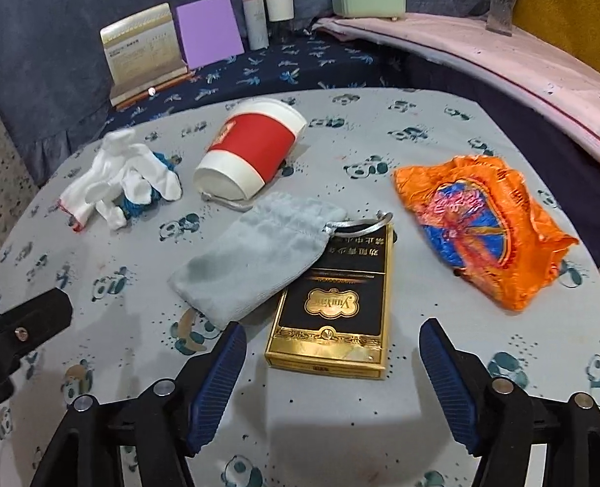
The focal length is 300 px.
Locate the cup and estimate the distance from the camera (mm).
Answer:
[253, 148], 220 mm

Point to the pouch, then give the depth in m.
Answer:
(258, 254), 0.178 m

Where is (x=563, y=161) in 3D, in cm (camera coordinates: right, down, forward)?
(43.9, -14.6, 35.7)

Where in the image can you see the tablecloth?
(430, 126)

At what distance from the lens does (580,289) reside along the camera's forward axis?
0.130 metres

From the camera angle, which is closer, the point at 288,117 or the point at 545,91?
the point at 288,117

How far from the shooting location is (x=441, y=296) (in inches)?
5.93

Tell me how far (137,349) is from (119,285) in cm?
5.8

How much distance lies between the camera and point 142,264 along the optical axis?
20.2cm

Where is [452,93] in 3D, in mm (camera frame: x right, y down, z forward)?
(338, -349, 572)

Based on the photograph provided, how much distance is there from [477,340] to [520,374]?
0.031 m

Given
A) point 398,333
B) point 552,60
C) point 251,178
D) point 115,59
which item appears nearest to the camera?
point 398,333

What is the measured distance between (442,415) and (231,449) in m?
0.099

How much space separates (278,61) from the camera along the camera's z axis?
63.1 centimetres

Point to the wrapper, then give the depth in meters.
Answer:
[474,224], 0.169 meters

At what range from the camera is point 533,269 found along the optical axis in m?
0.136

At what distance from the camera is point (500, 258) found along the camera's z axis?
0.153m

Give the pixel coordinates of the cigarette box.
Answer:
(332, 308)

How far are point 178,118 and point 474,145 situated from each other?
379mm

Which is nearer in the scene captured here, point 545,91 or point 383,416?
point 383,416

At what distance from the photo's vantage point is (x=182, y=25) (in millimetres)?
655

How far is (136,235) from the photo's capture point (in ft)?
0.743
